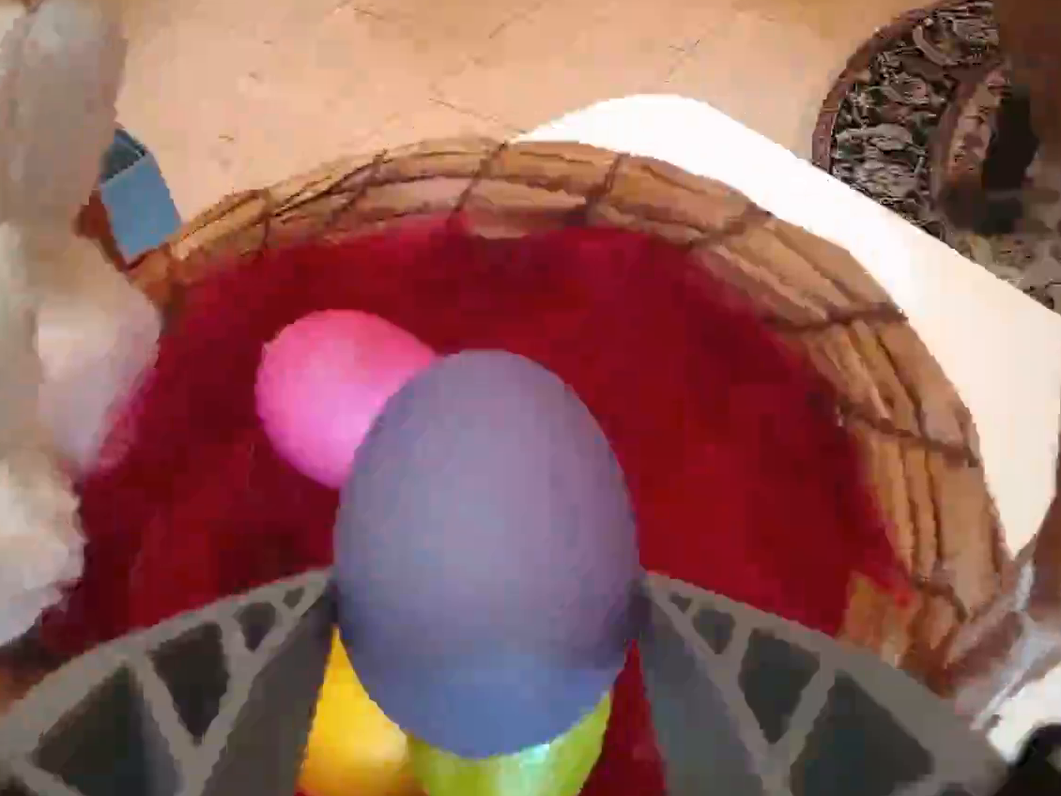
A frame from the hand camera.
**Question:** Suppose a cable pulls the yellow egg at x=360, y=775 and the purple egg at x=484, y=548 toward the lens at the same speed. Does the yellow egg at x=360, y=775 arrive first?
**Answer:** No

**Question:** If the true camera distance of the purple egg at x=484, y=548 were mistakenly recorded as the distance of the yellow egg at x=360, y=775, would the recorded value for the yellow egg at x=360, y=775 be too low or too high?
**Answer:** Too low

